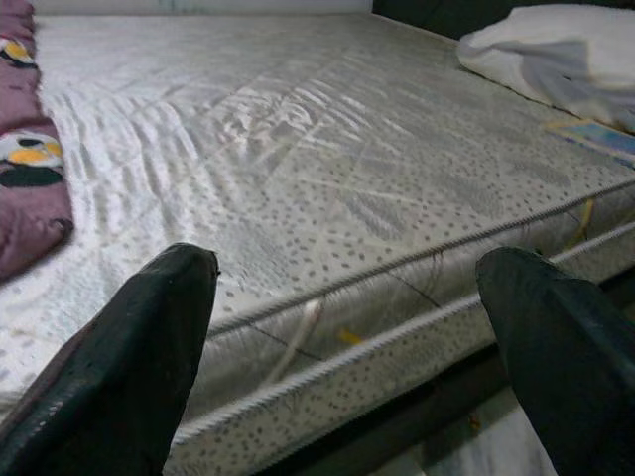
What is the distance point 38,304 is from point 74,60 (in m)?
0.735

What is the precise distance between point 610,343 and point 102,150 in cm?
60.8

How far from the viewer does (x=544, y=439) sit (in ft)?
0.251

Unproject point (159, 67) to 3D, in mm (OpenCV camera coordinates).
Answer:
(-341, -353, 861)

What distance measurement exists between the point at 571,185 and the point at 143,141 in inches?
24.17

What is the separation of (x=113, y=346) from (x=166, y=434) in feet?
0.080

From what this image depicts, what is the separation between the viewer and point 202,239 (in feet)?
1.351

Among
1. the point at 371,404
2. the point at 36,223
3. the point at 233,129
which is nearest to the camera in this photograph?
the point at 36,223

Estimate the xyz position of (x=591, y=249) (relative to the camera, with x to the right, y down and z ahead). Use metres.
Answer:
(0.383, 0.023, 0.570)

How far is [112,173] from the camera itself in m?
0.504

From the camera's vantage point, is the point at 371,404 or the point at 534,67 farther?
the point at 534,67

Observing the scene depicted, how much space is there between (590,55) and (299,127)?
0.621 m

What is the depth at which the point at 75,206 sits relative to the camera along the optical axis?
1.448 ft

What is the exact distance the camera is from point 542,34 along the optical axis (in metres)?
0.892

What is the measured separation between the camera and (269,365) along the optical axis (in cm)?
34.1

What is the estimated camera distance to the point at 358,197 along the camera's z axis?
0.496 m

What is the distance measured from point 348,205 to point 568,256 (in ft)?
1.008

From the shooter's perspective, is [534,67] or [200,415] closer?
[200,415]

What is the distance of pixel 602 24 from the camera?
83.5 centimetres

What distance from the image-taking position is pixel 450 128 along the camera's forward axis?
2.327 ft

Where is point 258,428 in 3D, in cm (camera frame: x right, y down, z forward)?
(-5.5, 17.7, 36.5)

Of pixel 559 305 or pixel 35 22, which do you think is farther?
pixel 35 22

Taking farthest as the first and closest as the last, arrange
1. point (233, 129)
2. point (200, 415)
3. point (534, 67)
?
point (534, 67) → point (233, 129) → point (200, 415)
